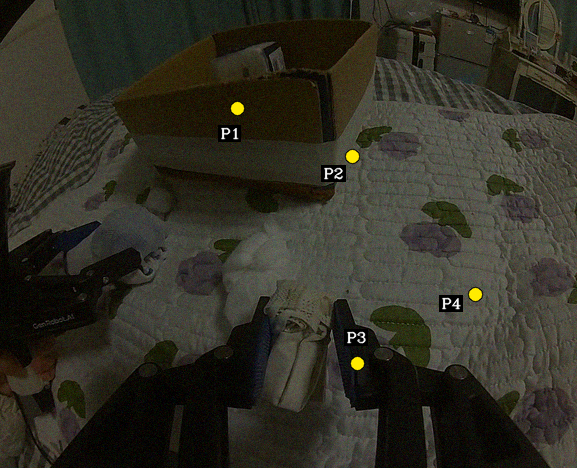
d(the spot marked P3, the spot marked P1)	0.154 m.
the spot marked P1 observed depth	0.147 m.
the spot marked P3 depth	0.070 m.
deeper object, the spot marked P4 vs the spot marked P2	The spot marked P2.
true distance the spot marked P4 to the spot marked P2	0.172 m.
